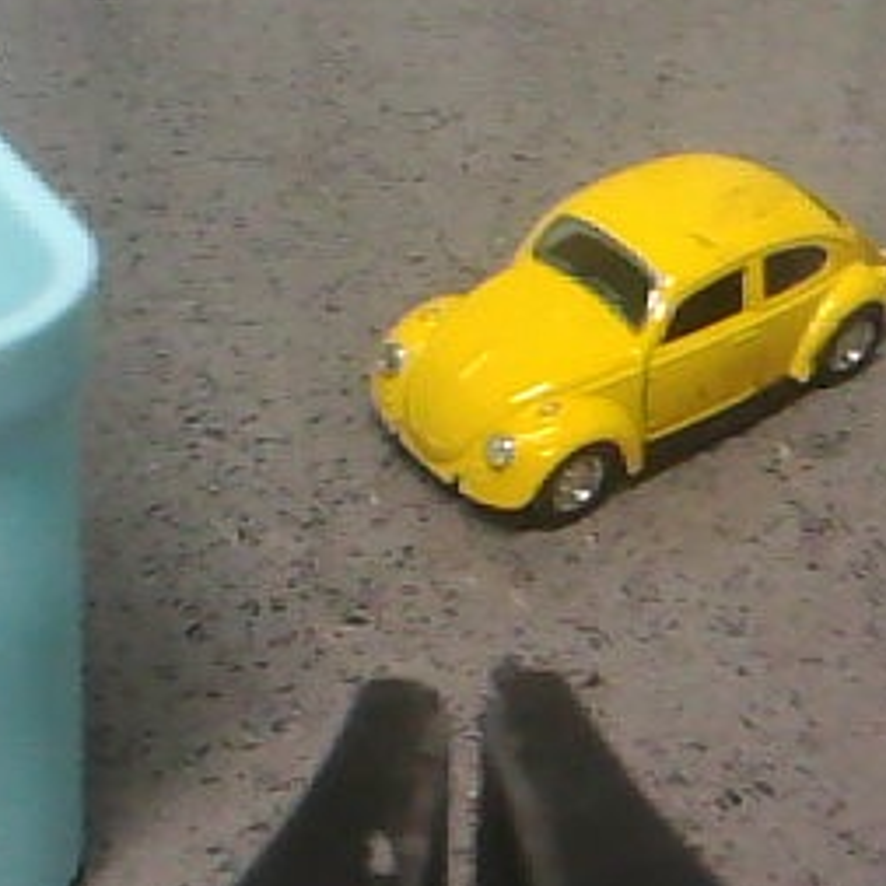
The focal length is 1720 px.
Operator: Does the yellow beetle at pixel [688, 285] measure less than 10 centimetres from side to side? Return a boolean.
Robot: true
